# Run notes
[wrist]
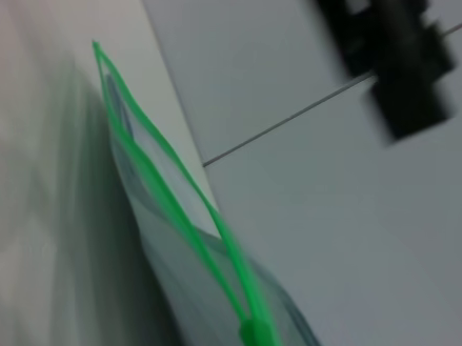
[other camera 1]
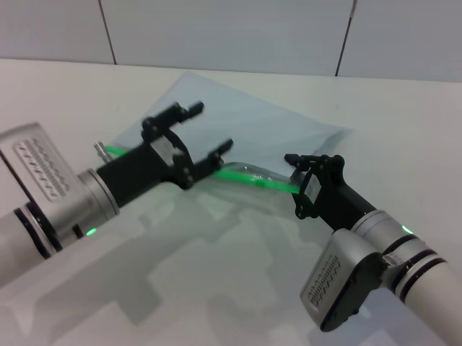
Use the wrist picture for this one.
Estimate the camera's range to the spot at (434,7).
Its depth is about 557 millimetres.
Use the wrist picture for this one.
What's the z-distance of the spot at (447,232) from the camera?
The depth is 499 millimetres.
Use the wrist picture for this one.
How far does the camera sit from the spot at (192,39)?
Close to 661 millimetres.
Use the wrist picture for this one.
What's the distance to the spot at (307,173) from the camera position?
561 millimetres.
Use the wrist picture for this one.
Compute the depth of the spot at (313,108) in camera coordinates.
I'd estimate 582 millimetres.
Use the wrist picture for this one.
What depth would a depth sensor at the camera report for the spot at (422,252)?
Estimated at 501 millimetres.
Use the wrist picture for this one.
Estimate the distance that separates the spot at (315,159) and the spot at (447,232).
They're about 127 millimetres apart.
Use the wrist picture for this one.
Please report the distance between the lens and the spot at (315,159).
That's 562 millimetres.
